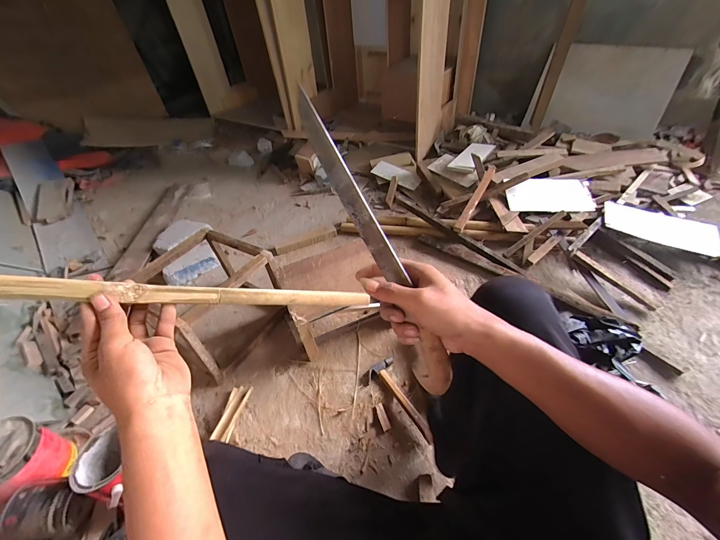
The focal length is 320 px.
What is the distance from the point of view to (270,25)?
68.43 inches

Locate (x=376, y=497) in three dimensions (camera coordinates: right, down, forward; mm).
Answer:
(23, 315, 437)

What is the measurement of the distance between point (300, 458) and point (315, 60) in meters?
2.30

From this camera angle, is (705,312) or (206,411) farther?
(705,312)

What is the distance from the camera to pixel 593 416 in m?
0.31

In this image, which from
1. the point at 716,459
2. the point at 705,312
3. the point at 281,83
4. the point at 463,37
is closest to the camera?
the point at 716,459

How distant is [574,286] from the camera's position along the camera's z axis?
3.633ft

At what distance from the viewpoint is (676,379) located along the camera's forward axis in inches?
34.08

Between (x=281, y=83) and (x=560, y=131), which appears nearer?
(x=560, y=131)

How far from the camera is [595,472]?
378mm

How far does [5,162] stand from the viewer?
75.04 inches

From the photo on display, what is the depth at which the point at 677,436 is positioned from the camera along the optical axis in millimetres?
284

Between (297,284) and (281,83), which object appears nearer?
(297,284)

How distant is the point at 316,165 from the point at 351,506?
1.57 m

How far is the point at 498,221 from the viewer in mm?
1243

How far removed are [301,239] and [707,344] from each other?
139.4cm

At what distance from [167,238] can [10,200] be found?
115.7cm

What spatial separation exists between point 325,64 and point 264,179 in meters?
0.98

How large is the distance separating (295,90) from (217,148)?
0.67 metres

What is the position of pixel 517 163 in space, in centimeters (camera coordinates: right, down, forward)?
(73.3, -49.7, 147.3)

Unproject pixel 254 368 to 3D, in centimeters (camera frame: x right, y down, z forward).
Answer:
(-32.1, 29.8, 96.2)

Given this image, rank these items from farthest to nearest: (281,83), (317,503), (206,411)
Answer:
(281,83) → (206,411) → (317,503)

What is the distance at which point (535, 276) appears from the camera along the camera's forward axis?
1.10 m
